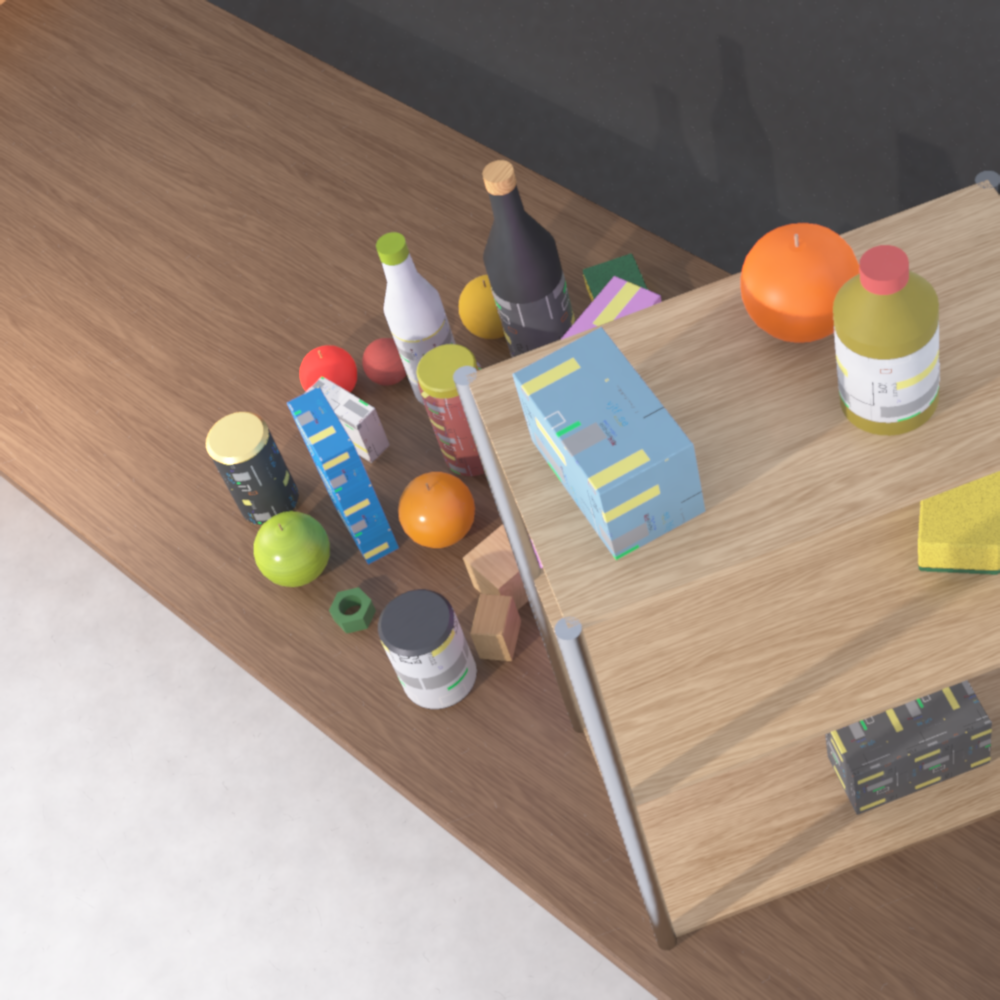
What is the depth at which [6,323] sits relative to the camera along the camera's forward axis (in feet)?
7.300

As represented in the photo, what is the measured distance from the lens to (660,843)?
166.5 centimetres

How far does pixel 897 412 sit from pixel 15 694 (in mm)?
1818

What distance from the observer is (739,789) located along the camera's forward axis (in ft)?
5.515

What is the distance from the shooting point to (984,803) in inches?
64.08

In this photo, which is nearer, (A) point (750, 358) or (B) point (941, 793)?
(A) point (750, 358)

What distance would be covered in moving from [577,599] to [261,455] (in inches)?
29.49

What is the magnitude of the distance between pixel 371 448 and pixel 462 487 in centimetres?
14.8

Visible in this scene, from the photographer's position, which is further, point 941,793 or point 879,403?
point 941,793

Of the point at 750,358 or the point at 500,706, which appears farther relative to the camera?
the point at 500,706

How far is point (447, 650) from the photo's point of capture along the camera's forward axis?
1.728 m

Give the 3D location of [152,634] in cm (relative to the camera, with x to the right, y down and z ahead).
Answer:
(-51.3, 19.8, 272.0)

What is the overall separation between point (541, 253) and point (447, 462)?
0.252 metres

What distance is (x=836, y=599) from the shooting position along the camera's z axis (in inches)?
57.89

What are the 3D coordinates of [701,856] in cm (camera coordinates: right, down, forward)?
(18.0, 31.9, 165.1)

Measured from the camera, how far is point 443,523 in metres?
1.858

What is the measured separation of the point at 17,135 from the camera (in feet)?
7.952
